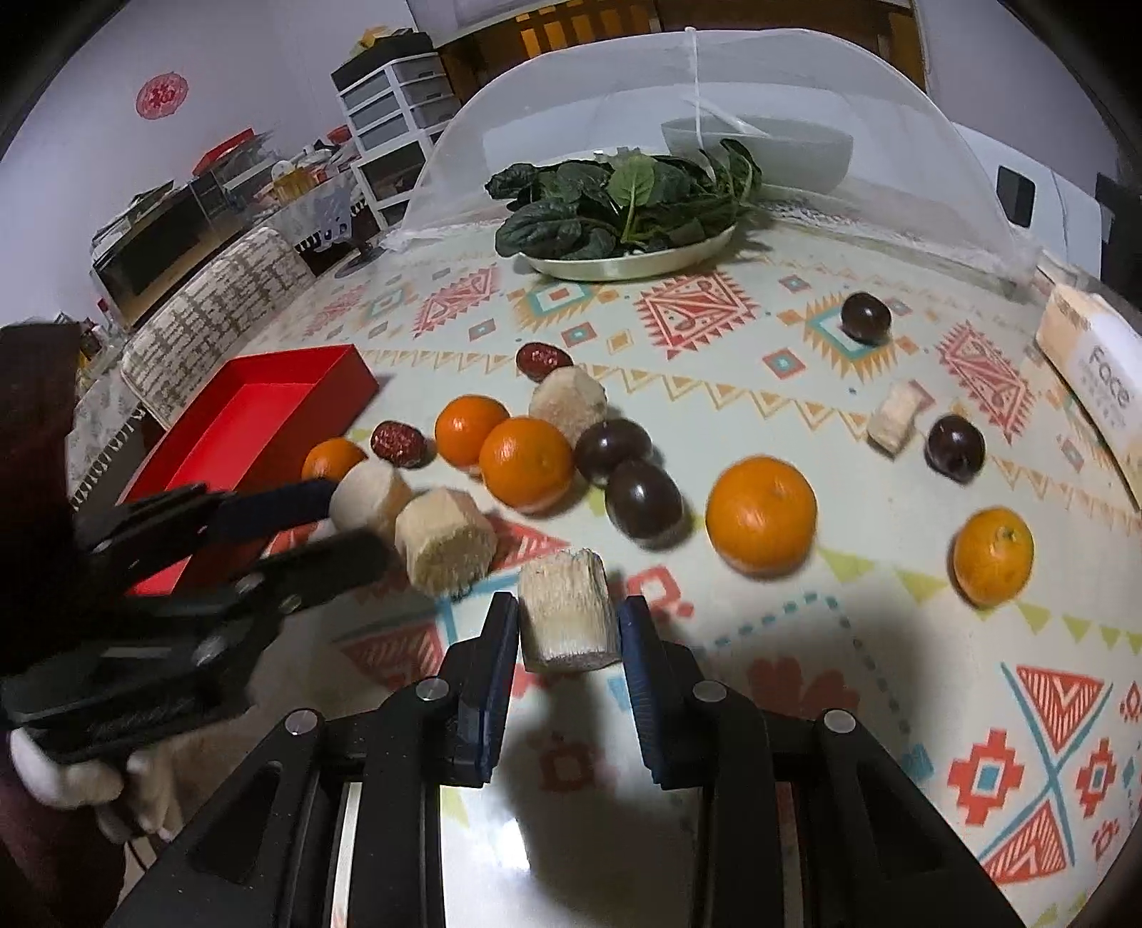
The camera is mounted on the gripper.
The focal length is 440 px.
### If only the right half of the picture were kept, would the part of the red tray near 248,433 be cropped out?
Yes

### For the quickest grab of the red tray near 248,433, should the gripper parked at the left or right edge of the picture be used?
Left

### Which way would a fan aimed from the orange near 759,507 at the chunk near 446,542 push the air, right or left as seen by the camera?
Left

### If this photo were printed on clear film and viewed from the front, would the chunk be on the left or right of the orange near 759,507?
Left

